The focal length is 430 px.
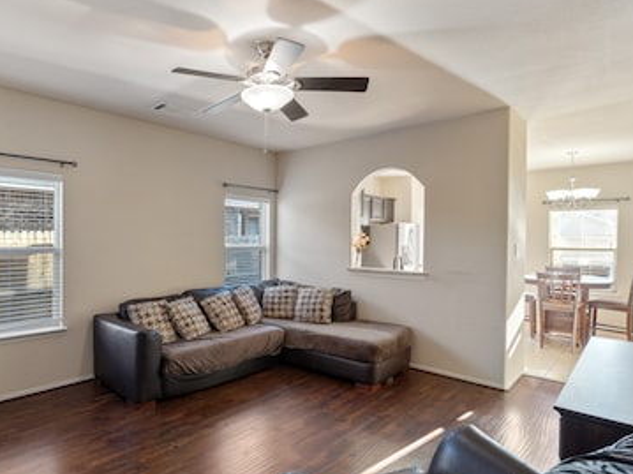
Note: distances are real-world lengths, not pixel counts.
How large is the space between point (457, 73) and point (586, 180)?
5474 millimetres

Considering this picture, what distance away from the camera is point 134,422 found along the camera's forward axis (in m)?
2.95

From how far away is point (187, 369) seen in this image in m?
3.46

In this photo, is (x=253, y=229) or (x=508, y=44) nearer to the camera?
(x=508, y=44)

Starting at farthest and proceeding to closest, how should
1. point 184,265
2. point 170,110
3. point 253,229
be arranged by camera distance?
1. point 253,229
2. point 184,265
3. point 170,110

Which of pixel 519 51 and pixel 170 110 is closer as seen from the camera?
pixel 519 51

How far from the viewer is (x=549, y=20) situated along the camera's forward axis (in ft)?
8.38

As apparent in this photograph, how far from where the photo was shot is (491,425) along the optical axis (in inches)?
138

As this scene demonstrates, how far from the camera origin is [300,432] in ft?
10.1

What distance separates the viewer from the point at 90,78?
2984mm

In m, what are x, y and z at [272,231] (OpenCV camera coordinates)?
(-0.65, -0.07, 5.86)

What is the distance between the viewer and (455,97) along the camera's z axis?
3841 millimetres

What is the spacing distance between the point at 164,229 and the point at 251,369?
5.56ft

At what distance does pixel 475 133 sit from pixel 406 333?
6.71ft

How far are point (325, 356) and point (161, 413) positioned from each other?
5.59 feet

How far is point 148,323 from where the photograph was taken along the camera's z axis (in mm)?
3697

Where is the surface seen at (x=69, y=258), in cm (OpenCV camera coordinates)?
(-223, 19, 352)

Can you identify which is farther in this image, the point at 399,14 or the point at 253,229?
the point at 253,229

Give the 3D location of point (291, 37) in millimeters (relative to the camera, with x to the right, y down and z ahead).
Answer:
(-166, -1149, 2507)

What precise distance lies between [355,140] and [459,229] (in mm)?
1574

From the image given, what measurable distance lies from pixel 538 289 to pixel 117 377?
16.8 feet

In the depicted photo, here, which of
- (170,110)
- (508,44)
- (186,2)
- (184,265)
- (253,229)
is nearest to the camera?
(186,2)

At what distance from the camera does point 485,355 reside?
4359mm
